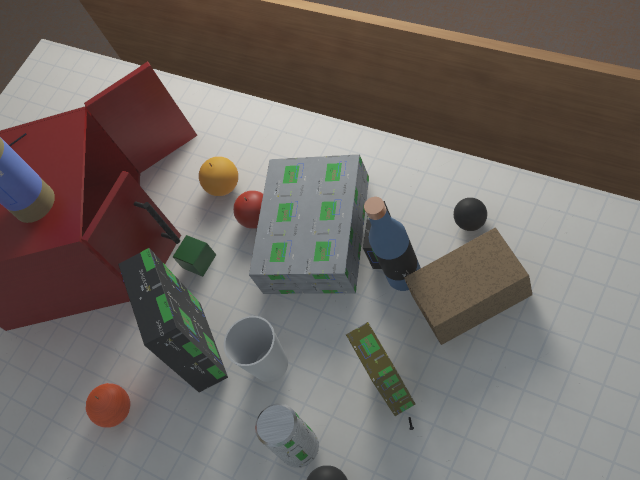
<question>So is the box @ x=172, y=321 further from the camera than 68 cm, would you say? Return a boolean.</question>
<answer>True</answer>
<question>Tell me the distance between the camera and the ball @ x=470, y=214. (Unit: cm) No need to be exact.</question>
<answer>146 cm</answer>
<question>Distance from the box @ x=172, y=321 to the spot at x=437, y=284 in cm? No need to be exact.</question>
<answer>41 cm</answer>
<question>The spot at x=21, y=217 or the spot at x=83, y=91: which one is nearer the camera?</question>
<answer>The spot at x=21, y=217</answer>
